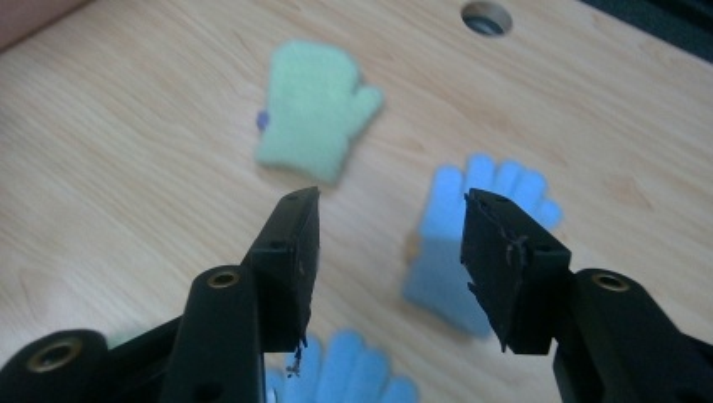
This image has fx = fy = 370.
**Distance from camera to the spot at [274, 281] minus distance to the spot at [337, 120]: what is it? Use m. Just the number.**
-0.183

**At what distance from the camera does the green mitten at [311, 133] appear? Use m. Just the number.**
0.247

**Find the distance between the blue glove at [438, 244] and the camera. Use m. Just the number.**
0.232

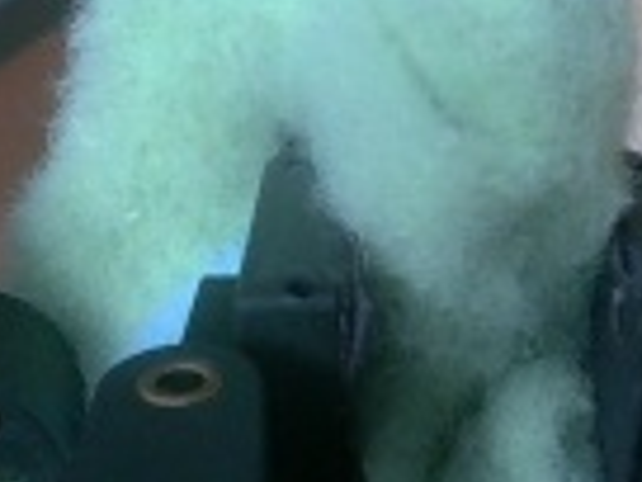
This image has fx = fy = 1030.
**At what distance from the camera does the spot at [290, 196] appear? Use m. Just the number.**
0.087

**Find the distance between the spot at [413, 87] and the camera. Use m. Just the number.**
0.079

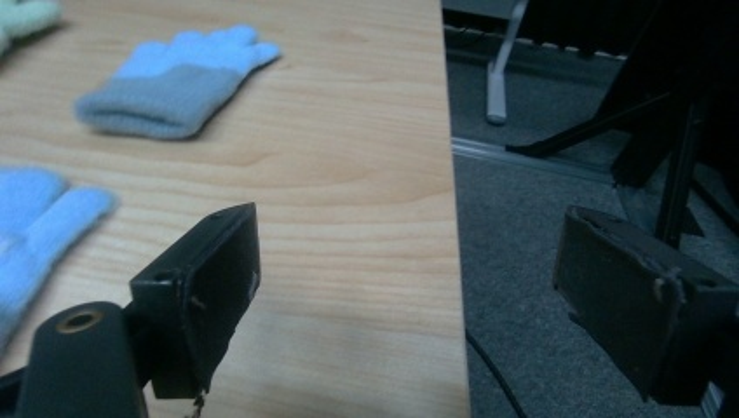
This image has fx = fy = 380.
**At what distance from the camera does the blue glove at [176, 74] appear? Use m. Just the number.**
0.210

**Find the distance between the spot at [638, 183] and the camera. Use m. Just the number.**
1.066

